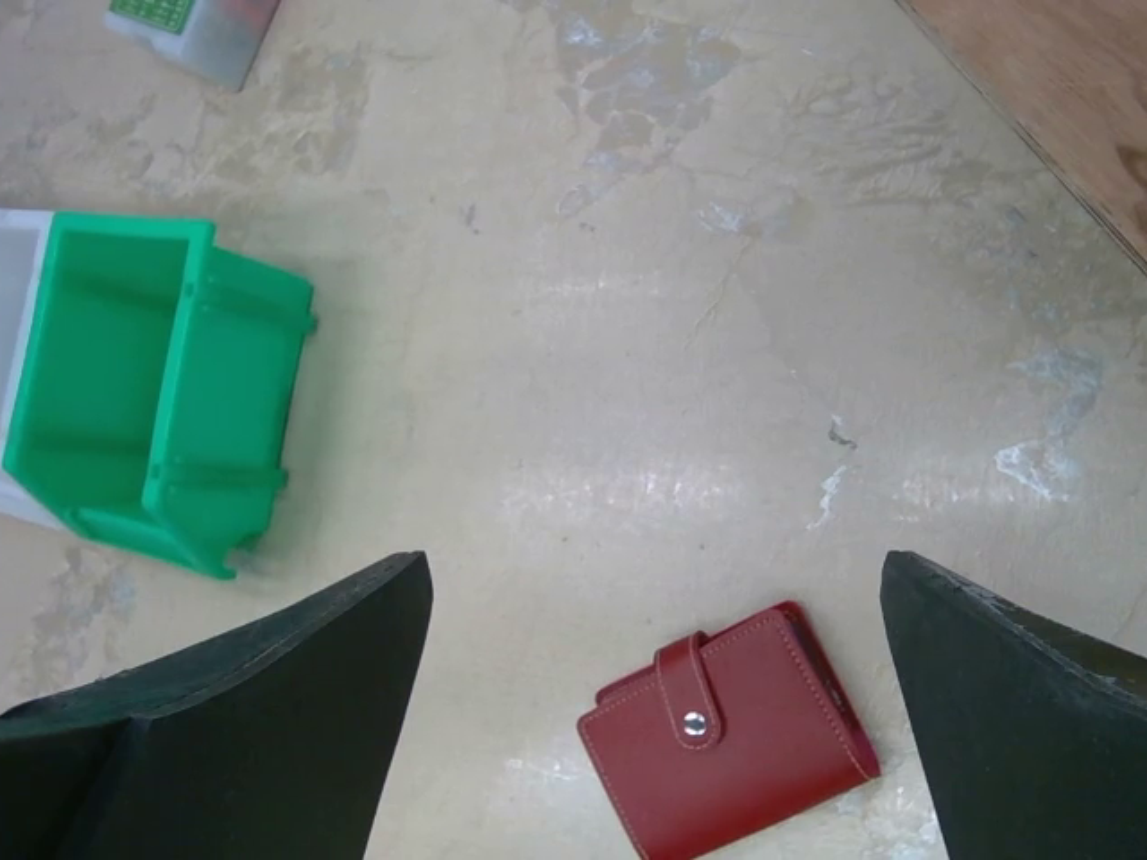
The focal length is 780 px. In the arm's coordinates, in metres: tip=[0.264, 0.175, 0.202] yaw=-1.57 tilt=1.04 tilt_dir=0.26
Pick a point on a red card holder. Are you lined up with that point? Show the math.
Red card holder: pixel (723, 735)
Where the gripper would land if it went straight down: (837, 576)
Error right in the picture ≈ -0.045 m
Error up in the picture ≈ -0.063 m
Picture right, in the arm's axes = (cos(yaw), sin(yaw)) = (cos(-1.57), sin(-1.57)) = (0.001, -1.000)
Picture up, in the arm's axes = (-sin(yaw), cos(yaw)) = (1.000, 0.001)
Move = error right × picture right + error up × picture up = -0.045 × (0.001, -1.000) + (-0.063) × (1.000, 0.001) = (-0.063, 0.045) m
Target = tip + move = (0.264, 0.175) + (-0.063, 0.045) = (0.201, 0.220) m
Distance to move = √((-0.063)² + 0.045²) = 0.077 m
Lined up (within 0.02 m)? 0.077 ≥ 0.02, so no
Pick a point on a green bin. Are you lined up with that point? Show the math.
Green bin: pixel (185, 339)
Where the gripper would land if it went straight down: (837, 576)
Error right in the picture ≈ -0.290 m
Error up in the picture ≈ 0.111 m
Picture right, in the arm's axes = (cos(yaw), sin(yaw)) = (cos(-1.57), sin(-1.57)) = (0.001, -1.000)
Picture up, in the arm's axes = (-sin(yaw), cos(yaw)) = (1.000, 0.001)
Move = error right × picture right + error up × picture up = -0.290 × (0.001, -1.000) + 0.111 × (1.000, 0.001) = (0.111, 0.290) m
Target = tip + move = (0.264, 0.175) + (0.111, 0.290) = (0.375, 0.465) m
Distance to move = √(0.111² + 0.290²) = 0.311 m
Lined up (within 0.02 m)? 0.311 ≥ 0.02, so no
